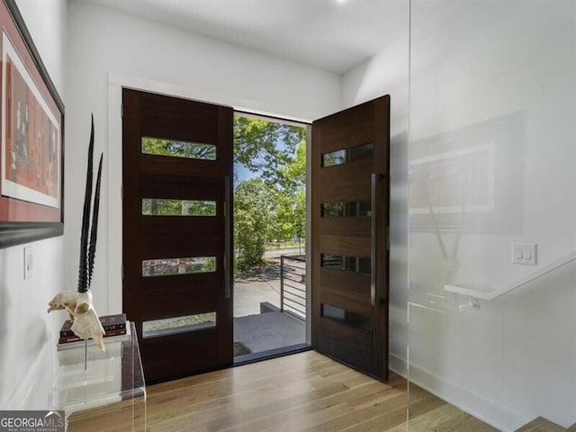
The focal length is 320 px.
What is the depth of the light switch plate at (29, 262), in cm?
123.9
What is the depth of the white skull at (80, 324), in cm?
126.8
